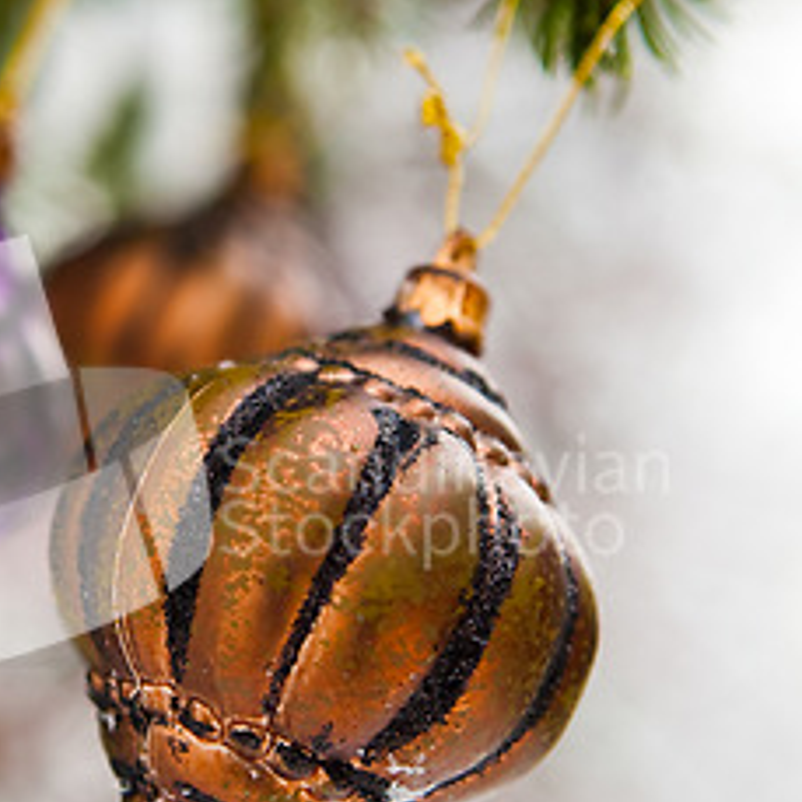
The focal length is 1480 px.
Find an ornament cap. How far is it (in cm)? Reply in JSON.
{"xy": [446, 295], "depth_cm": 17.5}
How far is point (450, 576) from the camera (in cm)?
14.5
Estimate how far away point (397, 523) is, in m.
0.14
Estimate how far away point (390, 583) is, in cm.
14.4
